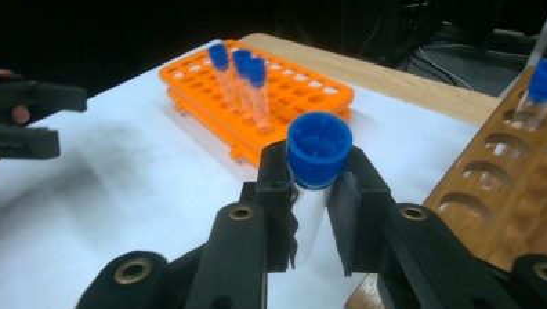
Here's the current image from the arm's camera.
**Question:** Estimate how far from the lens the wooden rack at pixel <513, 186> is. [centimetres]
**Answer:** 15.0 centimetres

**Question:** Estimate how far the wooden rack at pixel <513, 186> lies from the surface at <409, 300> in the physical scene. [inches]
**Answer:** 5.0 inches

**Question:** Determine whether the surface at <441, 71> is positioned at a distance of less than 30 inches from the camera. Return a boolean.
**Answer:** false

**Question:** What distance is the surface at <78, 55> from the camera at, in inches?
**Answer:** 33.6 inches

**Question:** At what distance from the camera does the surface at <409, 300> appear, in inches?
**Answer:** 2.5 inches

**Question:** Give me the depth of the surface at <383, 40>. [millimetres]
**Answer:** 1484 millimetres

